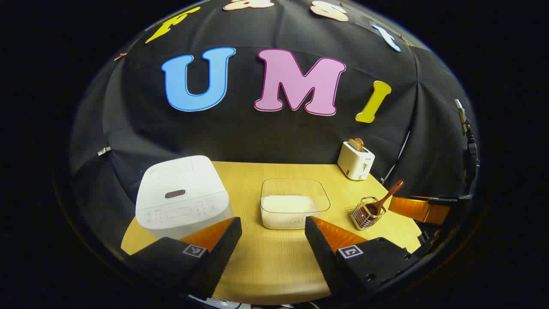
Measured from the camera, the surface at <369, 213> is 30.8 centimetres away.
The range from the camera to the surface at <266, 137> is 61.2 centimetres.
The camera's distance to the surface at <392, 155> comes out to 60.1 centimetres.
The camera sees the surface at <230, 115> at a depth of 52.0 centimetres.
